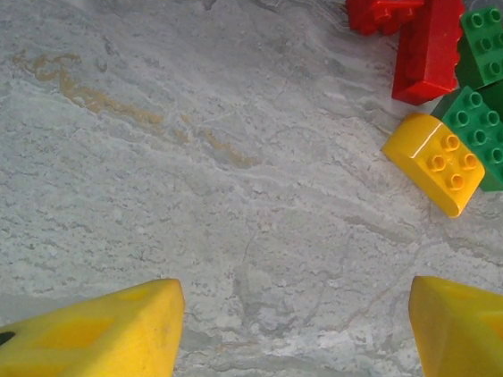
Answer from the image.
For the shortest reach from an image edge to the green lego at <489, 62>, should the arm enter from the right or left edge?
=> Right.
Which of the yellow lego at <423, 147> or the green lego at <489, 62> survives longer if the picture is cropped upward from its bottom?
=> The green lego.
If the image centre were the origin and the x-axis pointed left, would the yellow lego at <423, 147>'s x value be negative or positive?
=> Negative.
